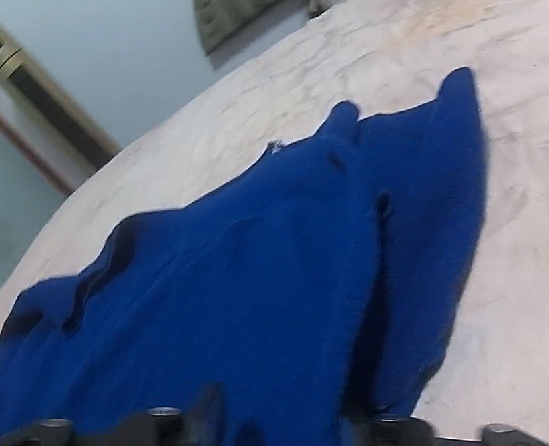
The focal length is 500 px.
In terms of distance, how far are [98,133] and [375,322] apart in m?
1.41

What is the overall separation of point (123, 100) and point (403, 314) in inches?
62.40

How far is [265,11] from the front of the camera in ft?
4.68

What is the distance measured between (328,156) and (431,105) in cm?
6.7

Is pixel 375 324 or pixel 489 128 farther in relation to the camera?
pixel 489 128

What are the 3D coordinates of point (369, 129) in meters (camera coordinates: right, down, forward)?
(0.056, -0.056, 0.288)

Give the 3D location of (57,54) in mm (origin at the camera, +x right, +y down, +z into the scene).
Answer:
(-723, -581, 1490)

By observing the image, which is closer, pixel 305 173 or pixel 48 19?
pixel 305 173

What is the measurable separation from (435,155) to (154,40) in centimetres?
145.2

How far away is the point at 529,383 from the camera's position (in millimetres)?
126

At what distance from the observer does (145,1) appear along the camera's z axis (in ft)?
4.64

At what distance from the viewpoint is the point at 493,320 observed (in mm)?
151

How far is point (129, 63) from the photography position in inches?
59.70

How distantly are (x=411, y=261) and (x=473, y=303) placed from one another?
0.03m

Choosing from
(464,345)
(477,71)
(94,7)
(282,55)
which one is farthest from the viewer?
(94,7)

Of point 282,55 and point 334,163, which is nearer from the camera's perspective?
point 334,163

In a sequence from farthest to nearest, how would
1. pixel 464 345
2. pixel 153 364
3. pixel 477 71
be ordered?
pixel 477 71 → pixel 153 364 → pixel 464 345

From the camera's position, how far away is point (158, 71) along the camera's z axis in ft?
5.03

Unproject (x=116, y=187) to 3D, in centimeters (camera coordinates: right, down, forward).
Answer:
(-22.7, -5.4, 69.1)

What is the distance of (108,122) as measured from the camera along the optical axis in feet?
5.30

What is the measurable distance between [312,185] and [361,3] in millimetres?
426

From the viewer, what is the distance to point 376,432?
9.1 cm

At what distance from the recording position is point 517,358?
13.4 centimetres
